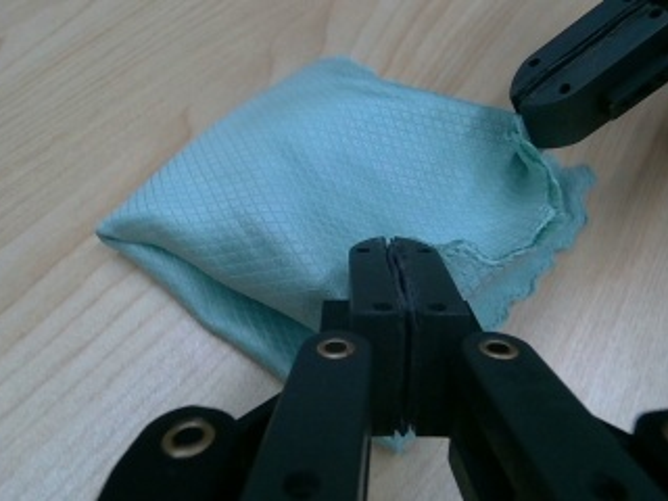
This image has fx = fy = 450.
<question>Assess if point 170,82 is at a larger distance from the camera than the cloth near 351,170.</question>
<answer>yes</answer>
<question>Assess if point 172,284 is at a larger distance from the camera than point 366,293.</question>
<answer>yes</answer>
<question>Assess if point 213,218 is at a larger distance from the camera than point 383,36.</question>
<answer>no</answer>
<question>Estimate the distance between the camera and point 11,149. Report lengths in cm.</question>
<answer>~17.0 centimeters</answer>
